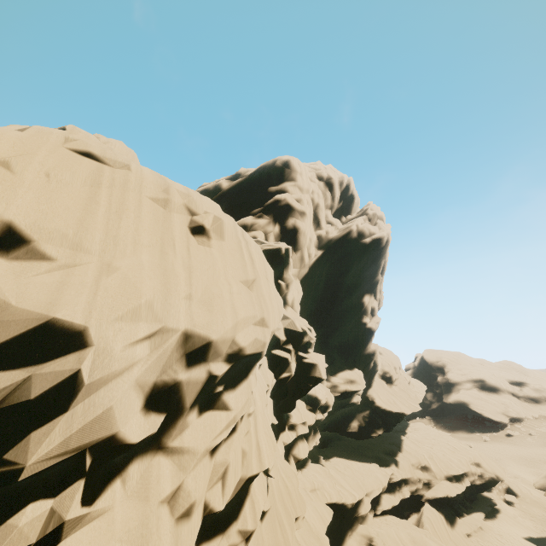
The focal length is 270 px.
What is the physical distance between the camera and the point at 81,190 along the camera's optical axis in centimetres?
801

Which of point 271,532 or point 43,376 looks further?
point 271,532

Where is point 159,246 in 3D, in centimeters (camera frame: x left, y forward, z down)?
(358, 864, -85)

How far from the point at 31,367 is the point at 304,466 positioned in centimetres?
2971

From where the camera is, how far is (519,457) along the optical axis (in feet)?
175

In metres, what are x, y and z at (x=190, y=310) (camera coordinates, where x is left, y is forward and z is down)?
(2.23, 7.39, 1.00)

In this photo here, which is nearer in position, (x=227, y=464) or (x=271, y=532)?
(x=227, y=464)

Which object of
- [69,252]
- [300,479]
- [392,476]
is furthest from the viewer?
[392,476]

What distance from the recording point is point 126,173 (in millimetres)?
9617

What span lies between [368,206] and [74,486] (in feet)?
129

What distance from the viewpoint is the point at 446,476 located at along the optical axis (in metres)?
35.6

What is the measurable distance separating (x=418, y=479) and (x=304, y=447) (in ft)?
74.5

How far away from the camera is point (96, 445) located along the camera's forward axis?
17.2 feet

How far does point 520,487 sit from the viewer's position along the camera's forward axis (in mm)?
41906

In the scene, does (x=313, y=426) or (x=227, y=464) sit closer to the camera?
(x=227, y=464)

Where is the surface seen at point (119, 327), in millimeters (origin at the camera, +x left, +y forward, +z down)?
(3279, 5812, 1153)

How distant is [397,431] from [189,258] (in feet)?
213

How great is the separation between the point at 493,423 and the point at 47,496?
93.8 m

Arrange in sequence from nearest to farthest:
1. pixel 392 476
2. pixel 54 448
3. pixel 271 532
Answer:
pixel 54 448 → pixel 271 532 → pixel 392 476

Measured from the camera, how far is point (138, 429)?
574cm

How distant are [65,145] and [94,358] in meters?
7.71

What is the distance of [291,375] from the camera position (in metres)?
17.5

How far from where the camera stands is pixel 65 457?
4762mm
